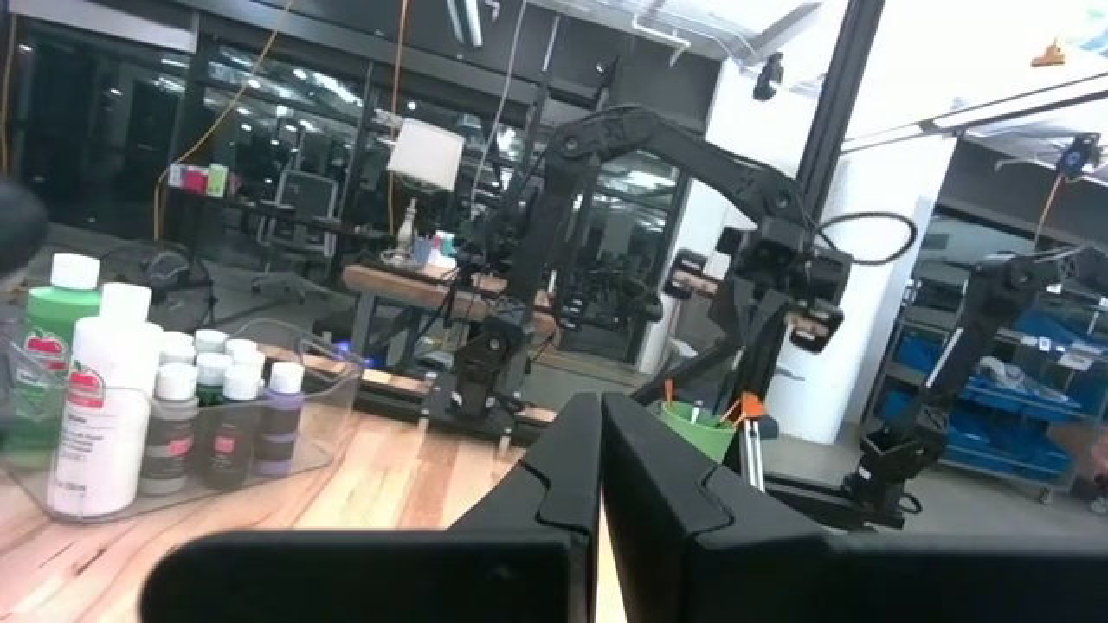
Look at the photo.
If the wrist turned the camera toward the white cap located at column 75, row 269, would it be turning left or right?
Answer: Left.
Does the white cap located at column 75, row 269 appear somewhere other than right of the photo's centre?
Answer: Yes.
